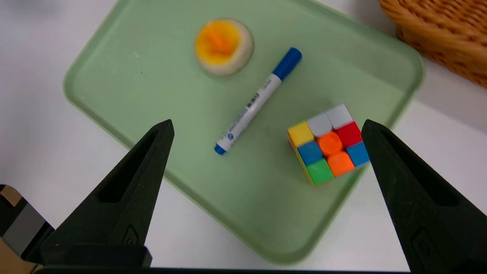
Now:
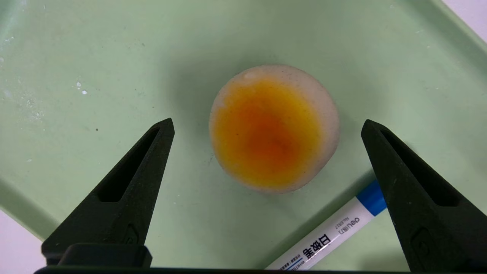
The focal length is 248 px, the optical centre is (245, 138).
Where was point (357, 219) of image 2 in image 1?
[270, 80]
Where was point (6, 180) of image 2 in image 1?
[91, 108]
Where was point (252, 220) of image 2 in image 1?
[221, 103]
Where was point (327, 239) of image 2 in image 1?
[257, 95]
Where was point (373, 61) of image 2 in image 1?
[267, 16]
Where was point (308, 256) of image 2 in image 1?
[249, 106]
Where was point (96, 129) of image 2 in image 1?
[141, 72]
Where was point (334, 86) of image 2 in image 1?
[252, 30]
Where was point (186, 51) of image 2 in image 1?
[185, 29]
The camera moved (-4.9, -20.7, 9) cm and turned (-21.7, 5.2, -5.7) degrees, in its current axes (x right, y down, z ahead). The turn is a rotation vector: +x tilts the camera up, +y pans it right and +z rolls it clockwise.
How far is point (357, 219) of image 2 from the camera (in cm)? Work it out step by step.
Same point in image 1: (270, 80)
Lens distortion: small
Without the rotation = (270, 80) rotated by (21.7, -5.2, 5.7) degrees = (262, -31)
Shift in y = -31 - 219 = -250 px
Pixels from centre = -31 - 138 = -169 px
Depth = (focal length * move down - pixels from centre * move ahead) / shift = (248 * (-20.7) - (-169) * 9) / (-250) = (-5133.6 - (-1521)) / (-250) = -3612.6 / (-250) = 14.5 cm
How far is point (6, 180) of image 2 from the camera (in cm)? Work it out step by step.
Same point in image 1: (91, 108)
Lens distortion: small
Without the rotation = (91, 108) rotated by (21.7, -5.2, 5.7) degrees = (41, -25)
Shift in y = -25 - 180 = -205 px
Pixels from centre = -25 - 138 = -163 px
Depth = (focal length * move down - pixels from centre * move ahead) / shift = (248 * (-20.7) - (-163) * 9) / (-205) = (-5133.6 - (-1467)) / (-205) = -3666.6 / (-205) = 17.9 cm
